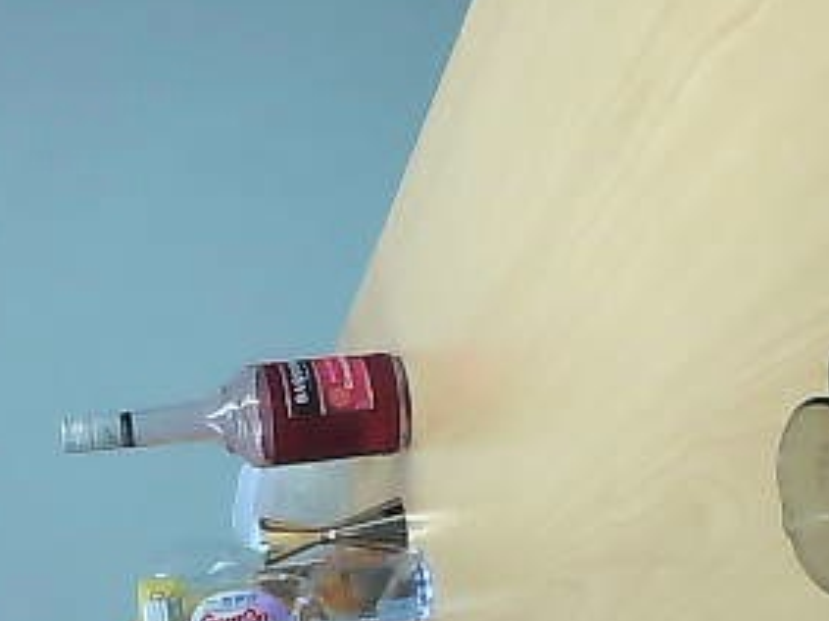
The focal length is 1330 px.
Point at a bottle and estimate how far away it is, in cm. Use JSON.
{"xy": [327, 407], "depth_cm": 113.0}
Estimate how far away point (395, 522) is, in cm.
121.2
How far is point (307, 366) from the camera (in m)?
1.145
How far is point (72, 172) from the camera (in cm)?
252.5
